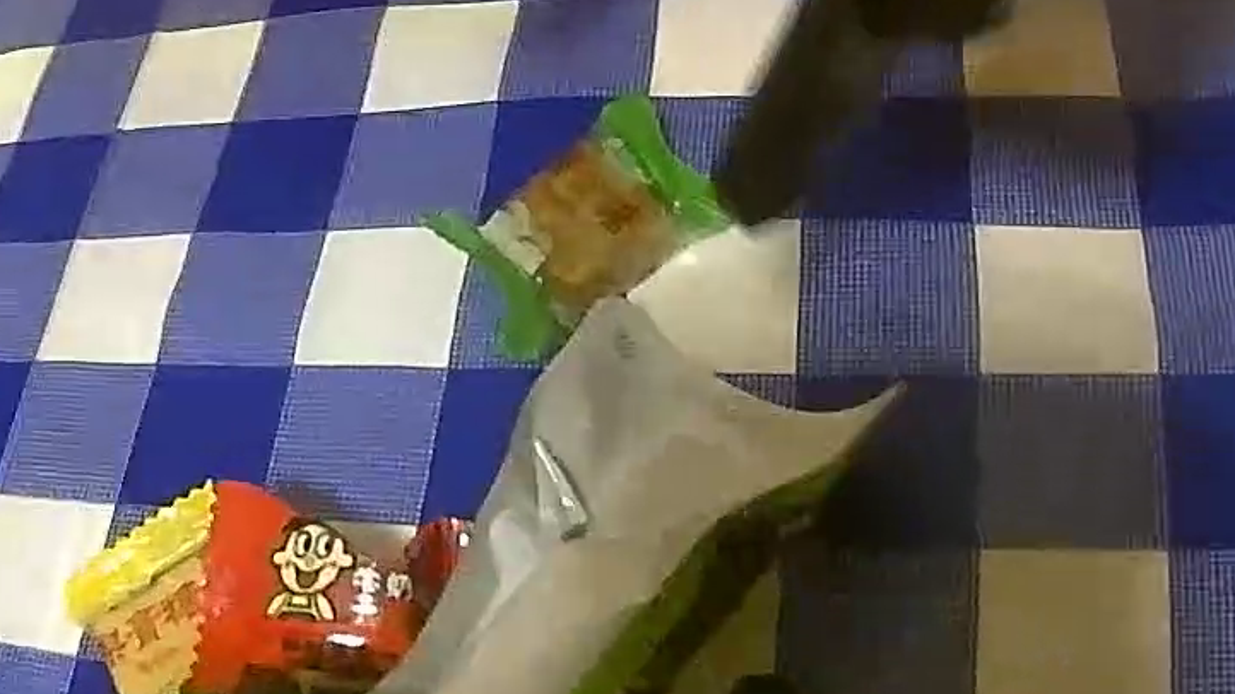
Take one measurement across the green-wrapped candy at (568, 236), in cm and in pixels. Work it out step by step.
Physical span ≈ 3.7 cm
Edges: (491, 288), (685, 160)
Span in pixels = √((685 − 491)² + (288 − 160)²) = 232 px
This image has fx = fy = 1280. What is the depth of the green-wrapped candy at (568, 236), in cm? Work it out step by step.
Distance = focal length × physical span / span in pixels = 1280 × 3.7 / 232 = 20.4 cm
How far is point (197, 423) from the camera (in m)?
0.215
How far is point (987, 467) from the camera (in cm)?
17.6
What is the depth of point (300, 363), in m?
0.216
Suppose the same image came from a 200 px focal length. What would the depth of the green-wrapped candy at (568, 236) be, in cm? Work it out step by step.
Distance = focal length × physical span / span in pixels = 200 × 3.7 / 232 = 3.2 cm
